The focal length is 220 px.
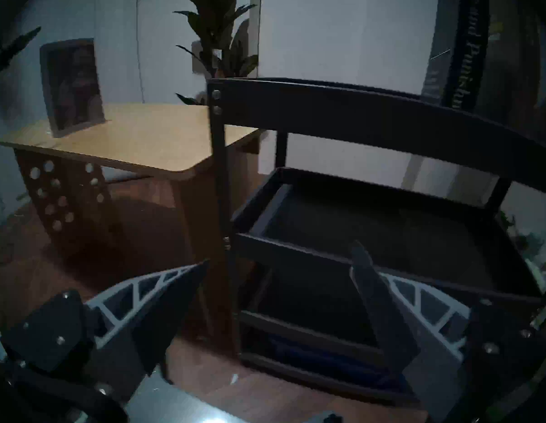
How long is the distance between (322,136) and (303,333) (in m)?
0.446

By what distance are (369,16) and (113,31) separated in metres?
2.226

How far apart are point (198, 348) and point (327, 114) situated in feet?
3.006

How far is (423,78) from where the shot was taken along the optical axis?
4.051 ft

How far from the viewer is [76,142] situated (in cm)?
46.9

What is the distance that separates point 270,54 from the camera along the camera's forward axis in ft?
5.314

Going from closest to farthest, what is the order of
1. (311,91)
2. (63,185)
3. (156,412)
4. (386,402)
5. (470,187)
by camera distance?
(311,91), (156,412), (386,402), (63,185), (470,187)

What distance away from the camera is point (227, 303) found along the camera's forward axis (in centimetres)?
86.6

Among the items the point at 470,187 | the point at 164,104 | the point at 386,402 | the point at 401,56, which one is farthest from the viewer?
the point at 470,187

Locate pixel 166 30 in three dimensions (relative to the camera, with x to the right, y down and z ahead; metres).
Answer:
(-0.974, -1.633, 1.702)

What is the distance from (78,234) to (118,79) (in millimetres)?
1653

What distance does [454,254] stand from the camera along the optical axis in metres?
0.454

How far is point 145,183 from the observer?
1.909 metres

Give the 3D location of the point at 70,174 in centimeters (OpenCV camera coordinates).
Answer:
(-110.8, -19.9, 104.6)

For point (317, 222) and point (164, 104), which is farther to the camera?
point (164, 104)

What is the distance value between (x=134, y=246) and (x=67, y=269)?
15.80 inches

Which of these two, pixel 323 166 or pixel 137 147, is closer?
pixel 137 147

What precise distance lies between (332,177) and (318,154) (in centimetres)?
130.4

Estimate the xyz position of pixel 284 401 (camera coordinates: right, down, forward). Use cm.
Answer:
(3.8, 63.8, 66.5)

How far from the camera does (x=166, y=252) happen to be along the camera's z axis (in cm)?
123.5

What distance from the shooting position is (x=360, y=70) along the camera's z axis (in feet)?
4.408

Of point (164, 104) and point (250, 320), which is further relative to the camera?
point (164, 104)

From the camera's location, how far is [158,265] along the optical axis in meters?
1.152
